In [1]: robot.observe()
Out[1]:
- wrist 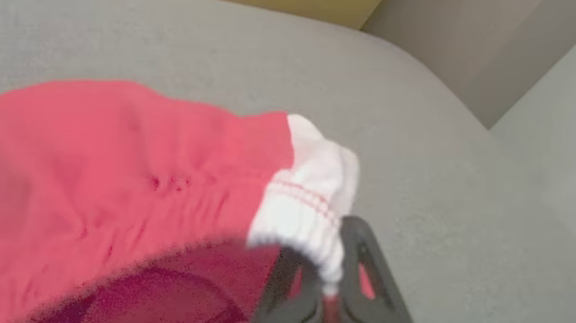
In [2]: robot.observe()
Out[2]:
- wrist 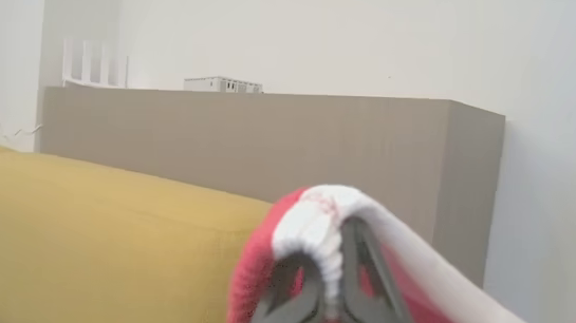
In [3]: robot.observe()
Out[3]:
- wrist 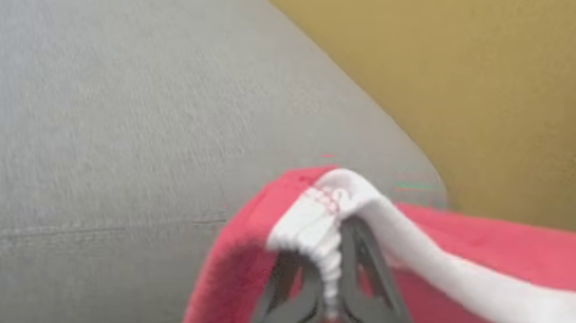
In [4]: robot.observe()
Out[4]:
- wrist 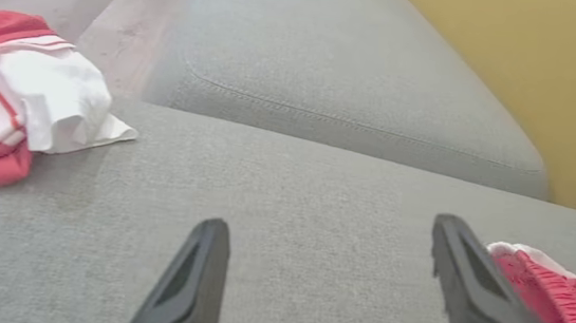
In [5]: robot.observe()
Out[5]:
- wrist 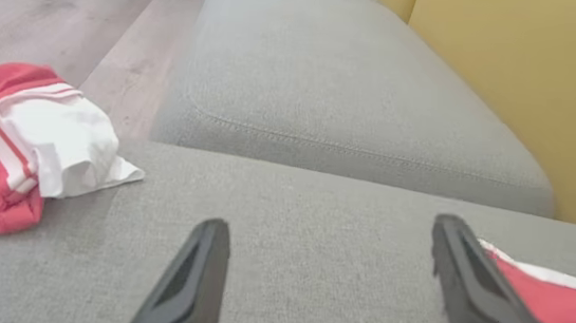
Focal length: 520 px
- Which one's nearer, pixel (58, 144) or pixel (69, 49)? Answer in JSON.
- {"answer": "pixel (58, 144)"}
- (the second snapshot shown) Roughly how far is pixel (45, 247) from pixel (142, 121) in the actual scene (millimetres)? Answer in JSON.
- {"answer_mm": 479}
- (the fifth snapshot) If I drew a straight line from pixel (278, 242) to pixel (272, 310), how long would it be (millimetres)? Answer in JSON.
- {"answer_mm": 67}
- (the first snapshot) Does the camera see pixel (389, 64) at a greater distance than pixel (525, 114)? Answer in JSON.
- {"answer": false}
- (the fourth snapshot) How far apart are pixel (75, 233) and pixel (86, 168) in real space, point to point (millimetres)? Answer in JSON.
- {"answer_mm": 65}
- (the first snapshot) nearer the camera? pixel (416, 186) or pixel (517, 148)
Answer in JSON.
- {"answer": "pixel (416, 186)"}
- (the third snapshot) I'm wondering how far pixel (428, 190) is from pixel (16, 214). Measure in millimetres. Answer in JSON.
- {"answer_mm": 362}
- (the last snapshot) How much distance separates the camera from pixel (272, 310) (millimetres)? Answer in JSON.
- {"answer_mm": 292}
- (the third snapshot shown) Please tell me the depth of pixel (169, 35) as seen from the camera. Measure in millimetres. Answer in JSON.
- {"answer_mm": 553}
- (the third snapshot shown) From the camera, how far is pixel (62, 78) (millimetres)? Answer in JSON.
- {"answer_mm": 428}
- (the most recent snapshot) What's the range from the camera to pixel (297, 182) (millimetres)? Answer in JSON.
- {"answer_mm": 457}
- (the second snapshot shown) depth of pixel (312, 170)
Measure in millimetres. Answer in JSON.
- {"answer_mm": 1018}
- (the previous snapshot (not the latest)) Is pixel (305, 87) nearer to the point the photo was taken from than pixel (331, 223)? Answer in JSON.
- {"answer": false}
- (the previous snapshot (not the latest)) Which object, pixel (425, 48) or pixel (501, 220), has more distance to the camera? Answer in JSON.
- {"answer": "pixel (425, 48)"}
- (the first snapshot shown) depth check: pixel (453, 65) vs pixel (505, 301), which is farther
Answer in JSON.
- {"answer": "pixel (453, 65)"}
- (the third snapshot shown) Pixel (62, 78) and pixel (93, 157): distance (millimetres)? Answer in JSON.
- {"answer_mm": 95}
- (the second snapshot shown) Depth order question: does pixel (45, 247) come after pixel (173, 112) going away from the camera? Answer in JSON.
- {"answer": false}
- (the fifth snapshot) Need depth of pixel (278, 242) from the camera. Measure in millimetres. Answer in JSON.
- {"answer_mm": 352}
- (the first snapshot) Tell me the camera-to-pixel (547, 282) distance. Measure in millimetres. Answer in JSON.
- {"answer_mm": 433}
